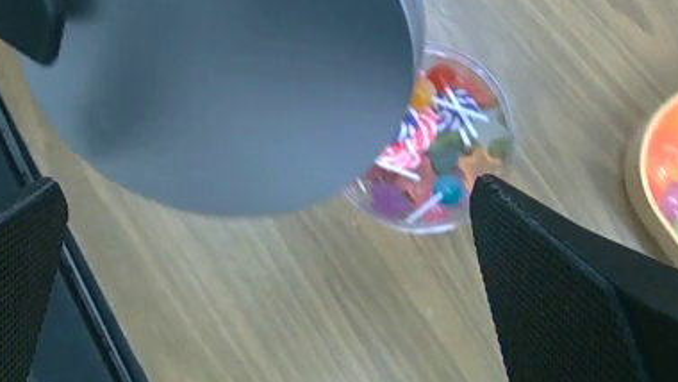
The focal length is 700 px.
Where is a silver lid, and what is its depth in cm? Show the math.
Position in the image: (234, 70)
Edges: (71, 5), (419, 49)
Size in pixels = √((419 − 71)² + (49 − 5)²) = 351 px
Actual size ≈ 6.8 cm
Distance = focal length × actual size ÷ size in pixels = 700 × 6.8 ÷ 351 = 13.6 cm
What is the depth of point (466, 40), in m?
0.36
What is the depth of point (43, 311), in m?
0.14
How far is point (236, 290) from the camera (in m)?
0.37
